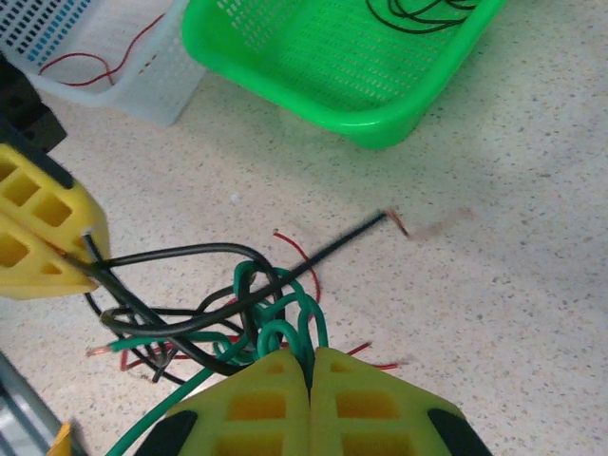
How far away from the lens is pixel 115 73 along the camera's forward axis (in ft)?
1.666

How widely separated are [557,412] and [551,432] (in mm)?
14

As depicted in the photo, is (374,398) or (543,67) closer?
(374,398)

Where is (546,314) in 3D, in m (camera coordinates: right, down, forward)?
(0.177, 0.061, 0.270)

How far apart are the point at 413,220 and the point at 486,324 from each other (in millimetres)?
100

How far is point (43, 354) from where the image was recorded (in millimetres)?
400

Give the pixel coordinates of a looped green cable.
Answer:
(285, 323)

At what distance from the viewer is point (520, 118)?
12.68 inches

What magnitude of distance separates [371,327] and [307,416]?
253mm

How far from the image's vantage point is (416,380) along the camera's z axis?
0.926 feet

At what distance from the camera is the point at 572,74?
0.320 meters

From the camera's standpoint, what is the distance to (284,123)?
39.8cm

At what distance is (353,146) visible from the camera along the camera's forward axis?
1.194 feet

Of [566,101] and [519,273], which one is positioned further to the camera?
[566,101]

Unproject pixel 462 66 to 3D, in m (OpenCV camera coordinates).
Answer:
(0.151, -0.159, 0.355)

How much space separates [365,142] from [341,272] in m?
0.117

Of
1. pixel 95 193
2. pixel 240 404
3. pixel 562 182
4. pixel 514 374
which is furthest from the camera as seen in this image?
pixel 95 193

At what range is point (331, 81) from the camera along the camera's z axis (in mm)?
392
